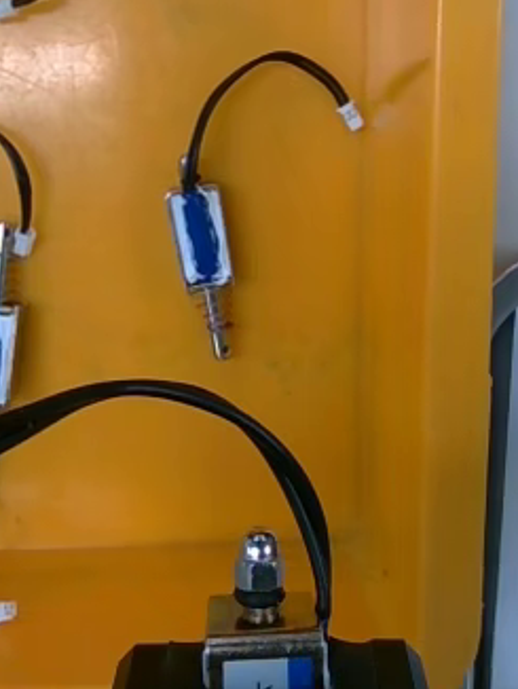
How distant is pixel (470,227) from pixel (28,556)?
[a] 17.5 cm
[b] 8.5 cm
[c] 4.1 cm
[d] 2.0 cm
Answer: a
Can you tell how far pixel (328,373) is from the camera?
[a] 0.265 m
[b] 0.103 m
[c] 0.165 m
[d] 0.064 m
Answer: a
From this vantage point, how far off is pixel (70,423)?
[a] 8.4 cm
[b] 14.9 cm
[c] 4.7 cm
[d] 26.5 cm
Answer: d
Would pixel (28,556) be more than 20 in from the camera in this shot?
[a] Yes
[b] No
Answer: b
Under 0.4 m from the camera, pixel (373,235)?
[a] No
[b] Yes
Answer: b
